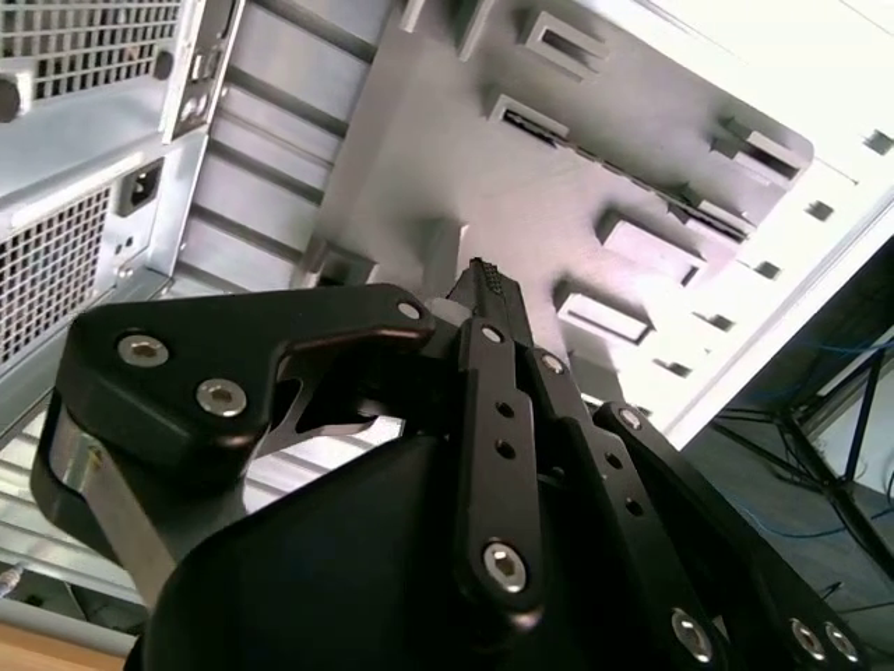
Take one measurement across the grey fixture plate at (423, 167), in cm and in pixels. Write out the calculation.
Actual span ≈ 20.0 cm
Edge pixels: (362, 94), (733, 247)
Span in pixels = √((733 − 362)² + (247 − 94)²) = 401 px
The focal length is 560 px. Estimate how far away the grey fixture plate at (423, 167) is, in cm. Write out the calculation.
Depth = focal length × actual span / span in pixels = 560 × 20.0 / 401 = 27.9 cm
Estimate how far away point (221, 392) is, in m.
0.076
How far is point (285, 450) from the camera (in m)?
0.408
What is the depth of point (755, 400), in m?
1.257
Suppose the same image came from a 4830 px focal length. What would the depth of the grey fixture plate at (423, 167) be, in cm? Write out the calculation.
Depth = focal length × actual span / span in pixels = 4830 × 20.0 / 401 = 240.9 cm
